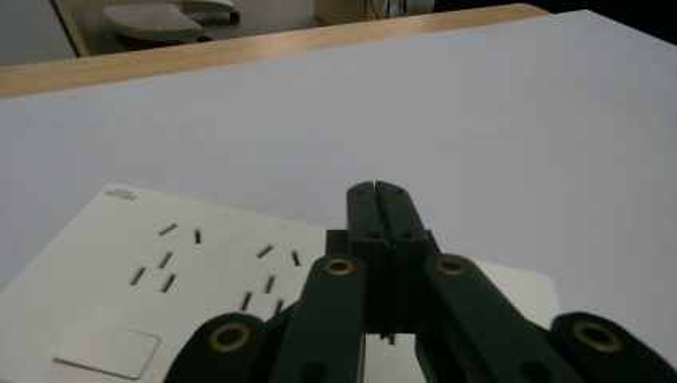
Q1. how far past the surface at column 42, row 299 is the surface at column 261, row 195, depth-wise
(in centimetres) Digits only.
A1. 7.9

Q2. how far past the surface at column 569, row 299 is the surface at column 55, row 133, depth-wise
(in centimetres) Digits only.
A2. 4.6

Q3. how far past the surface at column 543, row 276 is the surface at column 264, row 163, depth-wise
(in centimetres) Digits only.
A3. 6.7

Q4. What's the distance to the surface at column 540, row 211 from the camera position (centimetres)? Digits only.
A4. 21.7

